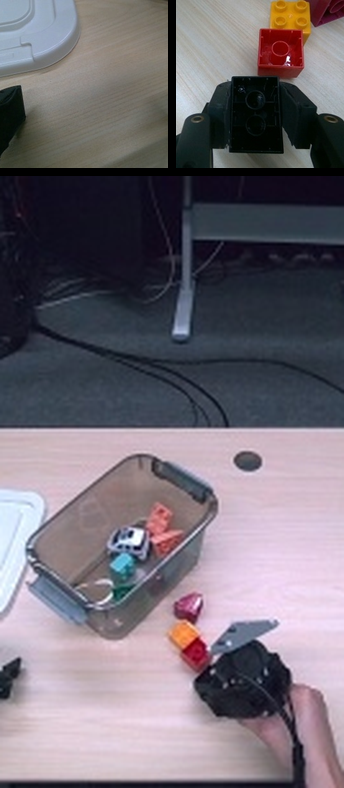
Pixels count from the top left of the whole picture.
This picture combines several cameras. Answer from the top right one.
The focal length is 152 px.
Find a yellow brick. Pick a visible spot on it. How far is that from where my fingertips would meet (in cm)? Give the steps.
Where the fingertips would meet: at (254, 95), depth ≈ 11.2 cm
Yellow brick: at (290, 17), depth ≈ 12.1 cm
Forward = object depth − fingertip depth = 12.1 − 11.2 = 0.9 cm
Right of the fingertips ≈ 3.0 cm
Down from the fingertips ≈ -6.2 cm
Straight-line distance = √(forward² + right² + down²) = √(0.9² + 3.0² + (-6.2)²) = 6.9 cm
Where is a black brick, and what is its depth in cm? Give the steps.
Pixel: (256, 112)
Edge pixels: (256, 77), (256, 152)
Size in pixels = 152 − 77 = 75 px
Real size ≈ 4.1 cm
Distance from the camera = focal length × real size ÷ size in pixels = 152 × 4.1 ÷ 75 = 8.3 cm
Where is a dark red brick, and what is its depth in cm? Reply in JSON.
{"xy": [333, 10], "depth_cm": 12.8}
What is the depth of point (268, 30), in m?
0.114
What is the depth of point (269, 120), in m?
0.087
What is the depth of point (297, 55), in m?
0.111
